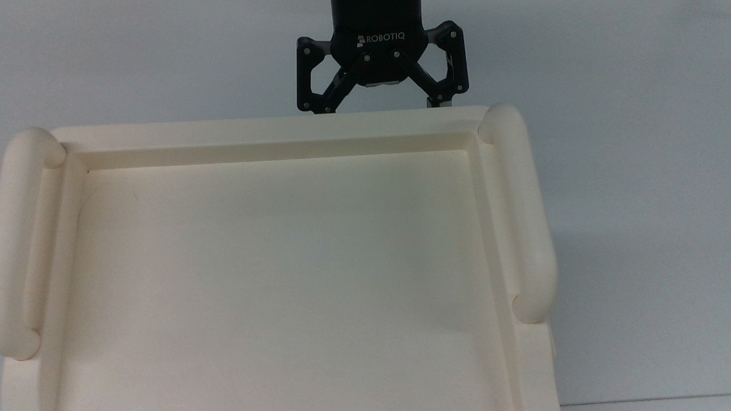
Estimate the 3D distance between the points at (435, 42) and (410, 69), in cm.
3.3
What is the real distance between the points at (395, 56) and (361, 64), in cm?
2.9
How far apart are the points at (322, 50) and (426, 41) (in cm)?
8.9
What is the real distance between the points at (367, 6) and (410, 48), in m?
0.06
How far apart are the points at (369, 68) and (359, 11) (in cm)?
5.8
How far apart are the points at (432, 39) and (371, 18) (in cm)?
7.0
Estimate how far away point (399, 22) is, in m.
0.46
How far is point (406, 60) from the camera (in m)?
0.49
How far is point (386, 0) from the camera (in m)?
0.45
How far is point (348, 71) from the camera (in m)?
0.49
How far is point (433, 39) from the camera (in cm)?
49.9
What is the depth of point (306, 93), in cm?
50.2
